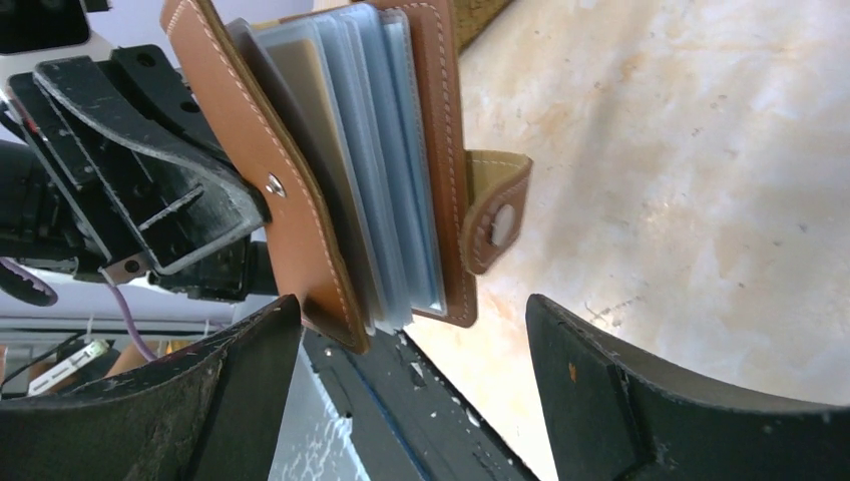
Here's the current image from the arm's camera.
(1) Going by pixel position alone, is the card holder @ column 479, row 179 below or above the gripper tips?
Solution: Above.
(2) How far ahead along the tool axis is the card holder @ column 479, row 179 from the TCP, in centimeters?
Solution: Approximately 1.1 cm.
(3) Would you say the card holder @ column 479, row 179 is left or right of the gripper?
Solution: Right.
